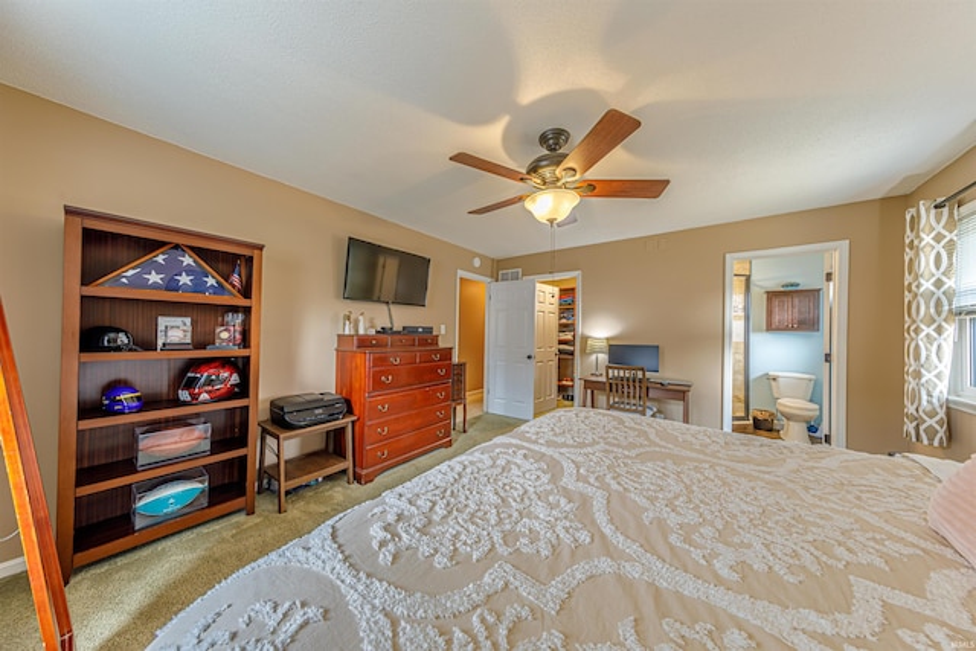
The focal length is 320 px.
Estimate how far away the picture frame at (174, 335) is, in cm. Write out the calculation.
Edge pixels: (156, 333), (193, 333)
Real span ≈ 23.7 cm
Apparent span = 193 − 156 = 37 px
Depth = focal length × real span ÷ apparent span = 320 × 23.7 ÷ 37 = 205.0 cm
